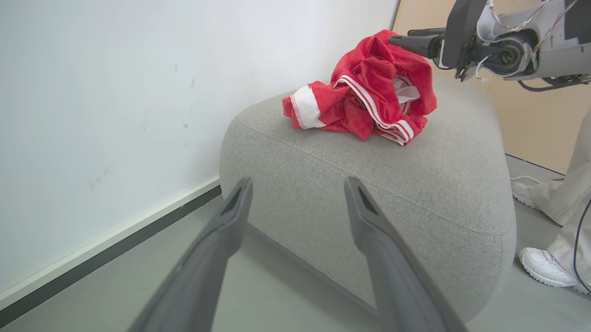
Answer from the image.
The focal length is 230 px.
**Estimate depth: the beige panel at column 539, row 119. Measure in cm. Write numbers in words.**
One hundred nineteen centimetres

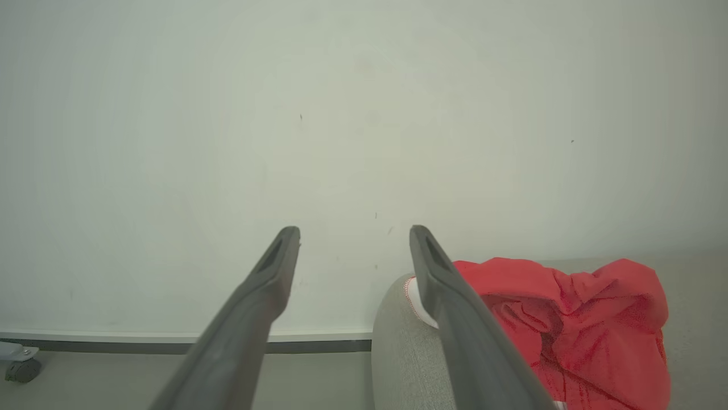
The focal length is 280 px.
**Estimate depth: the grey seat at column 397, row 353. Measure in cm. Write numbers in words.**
Thirty-seven centimetres

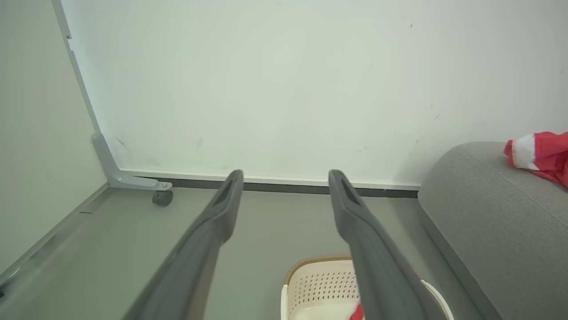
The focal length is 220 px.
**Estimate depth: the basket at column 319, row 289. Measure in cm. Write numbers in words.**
Fifty-one centimetres

